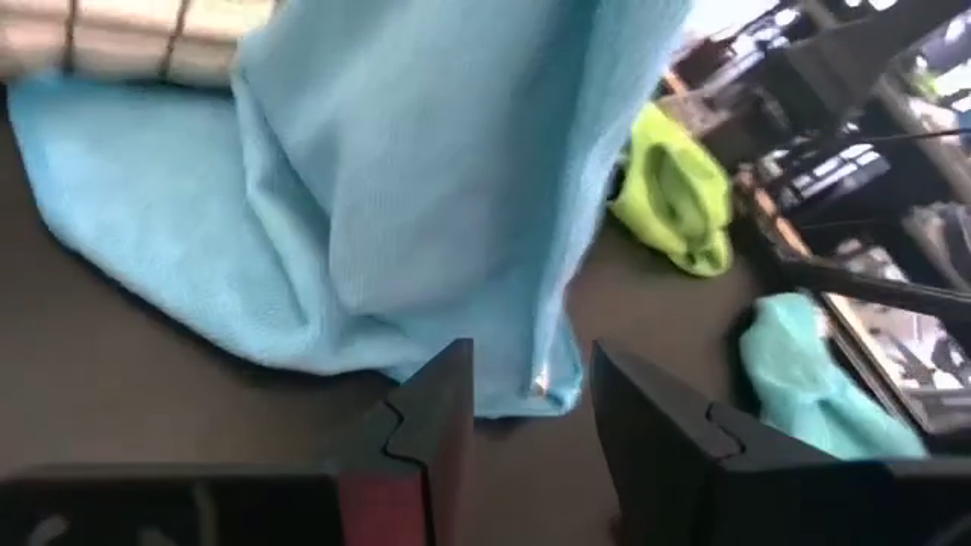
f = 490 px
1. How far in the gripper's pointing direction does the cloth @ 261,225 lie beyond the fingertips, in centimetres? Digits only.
9.0
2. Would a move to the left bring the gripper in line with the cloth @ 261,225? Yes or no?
Yes
